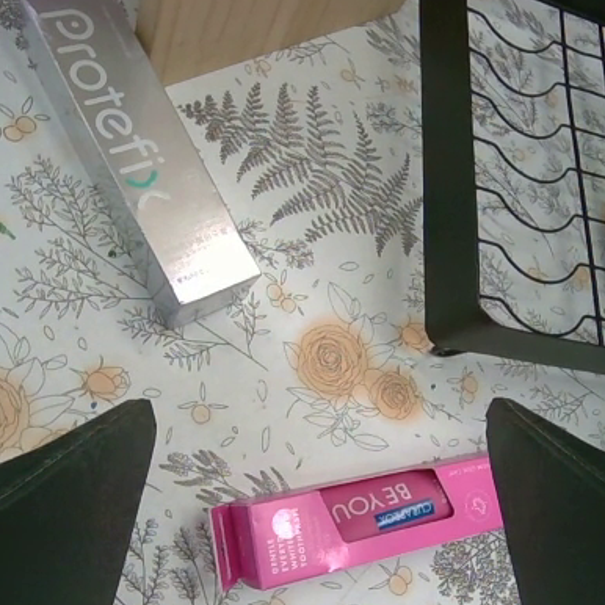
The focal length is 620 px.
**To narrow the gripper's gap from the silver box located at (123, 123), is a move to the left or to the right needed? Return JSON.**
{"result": "left"}

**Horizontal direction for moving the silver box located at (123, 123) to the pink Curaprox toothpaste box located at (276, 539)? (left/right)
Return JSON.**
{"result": "right"}

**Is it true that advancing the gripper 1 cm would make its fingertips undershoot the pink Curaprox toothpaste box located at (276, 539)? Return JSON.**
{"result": true}

